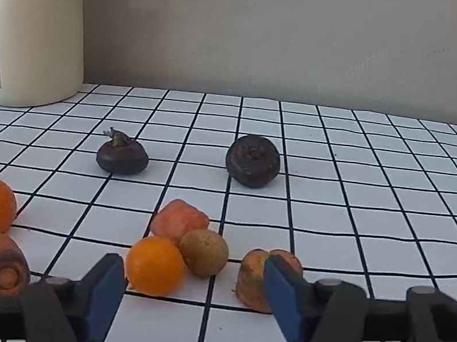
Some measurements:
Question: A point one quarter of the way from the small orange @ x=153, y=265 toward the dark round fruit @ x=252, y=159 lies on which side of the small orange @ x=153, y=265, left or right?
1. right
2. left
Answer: 1.

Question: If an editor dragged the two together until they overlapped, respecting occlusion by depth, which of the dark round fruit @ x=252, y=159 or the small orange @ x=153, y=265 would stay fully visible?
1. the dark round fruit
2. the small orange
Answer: 2.

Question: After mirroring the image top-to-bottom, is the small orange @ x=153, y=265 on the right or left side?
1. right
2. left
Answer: 2.

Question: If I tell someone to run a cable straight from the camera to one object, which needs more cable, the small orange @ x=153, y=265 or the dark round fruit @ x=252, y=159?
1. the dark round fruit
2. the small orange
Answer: 1.

